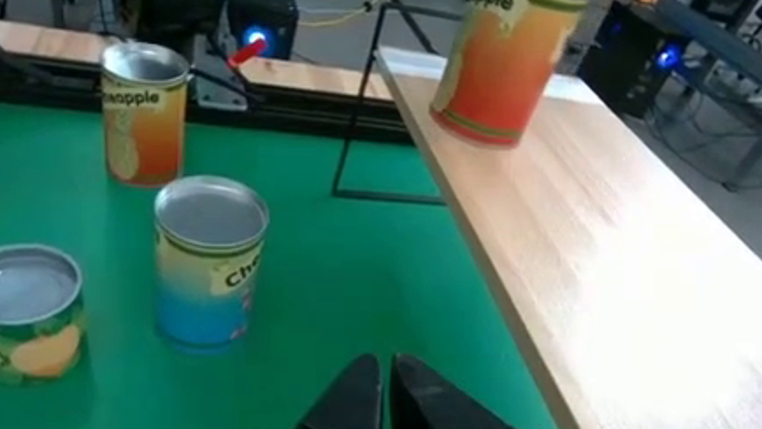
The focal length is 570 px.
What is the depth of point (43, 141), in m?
0.512
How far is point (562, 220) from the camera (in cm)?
33.1
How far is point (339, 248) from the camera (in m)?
0.499
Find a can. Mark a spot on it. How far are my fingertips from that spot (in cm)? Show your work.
Where the fingertips would meet: pixel (395, 385), depth: about 10.9 cm
Can: pixel (525, 7), depth: about 32.3 cm
Ahead = object depth - fingertip depth = 32.3 - 10.9 = 21.4 cm
Right of the fingertips: about 9.5 cm
Down from the fingertips: about -17.7 cm
Distance = sqrt(ahead^2 + right^2 + down^2) = sqrt(21.4^2 + 9.5^2 + (-17.7)^2) = 29.4 cm
